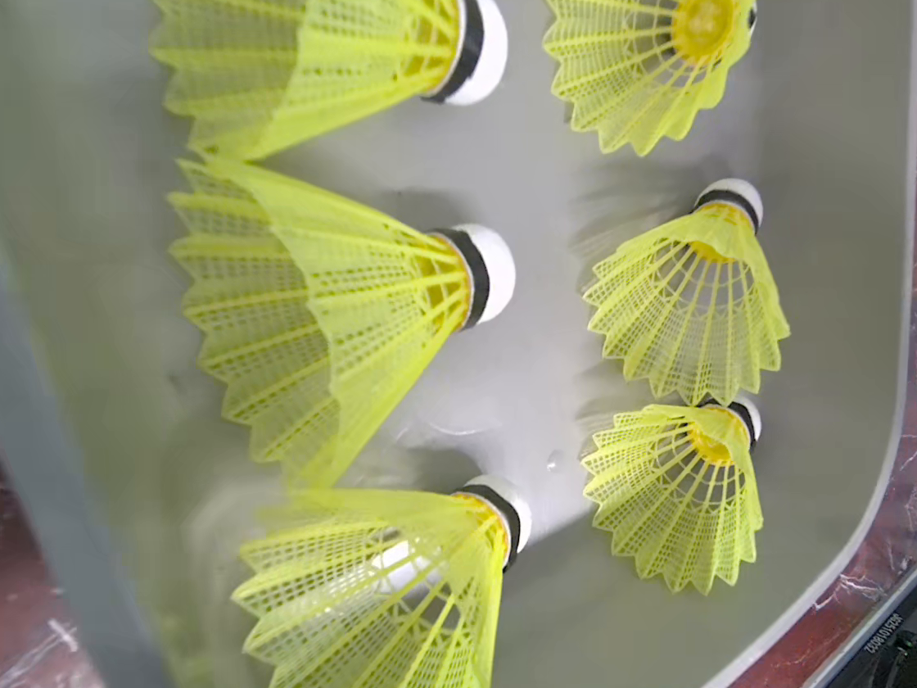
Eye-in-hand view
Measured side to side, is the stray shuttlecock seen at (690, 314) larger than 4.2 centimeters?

yep

